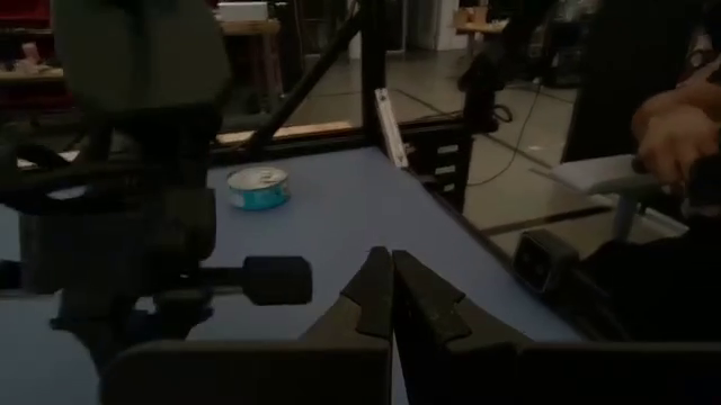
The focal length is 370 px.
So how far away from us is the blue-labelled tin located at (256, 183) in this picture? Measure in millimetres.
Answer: 491 millimetres
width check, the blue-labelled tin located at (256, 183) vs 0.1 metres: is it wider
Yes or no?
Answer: No
